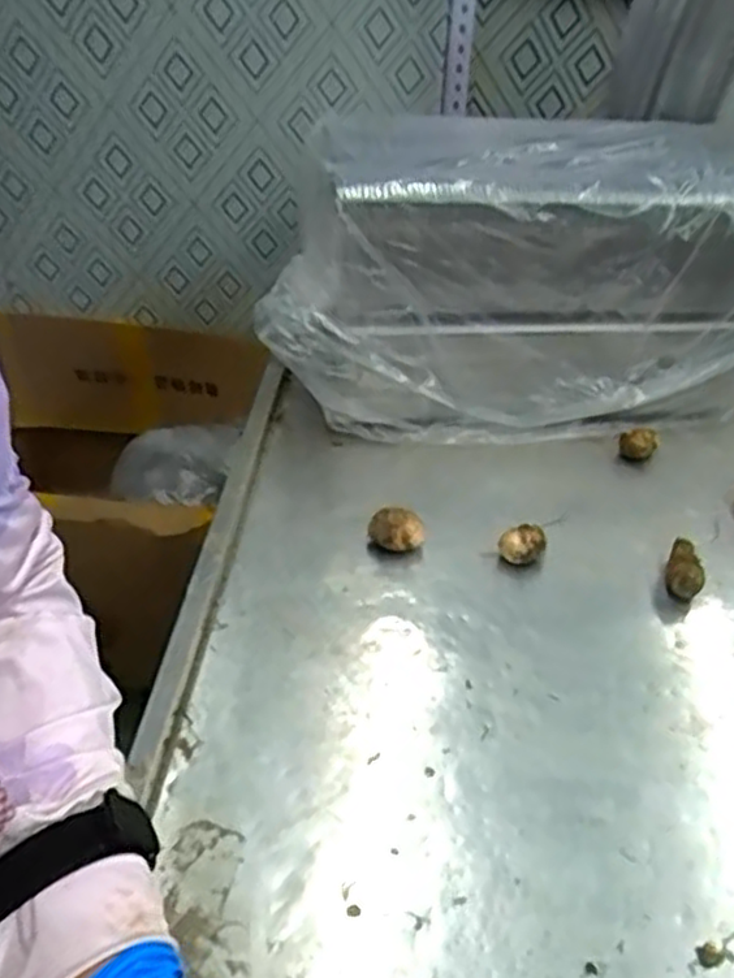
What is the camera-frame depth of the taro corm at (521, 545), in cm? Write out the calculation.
Edge pixels: (497, 544), (546, 544)
Physical size across the view ≈ 4.5 cm
Size in pixels = 546 - 497 = 49 px
Focal length ≈ 830 px
Distance from the camera = focal length · physical size / size in pixels = 830 · 4.5 / 49 = 76.2 cm
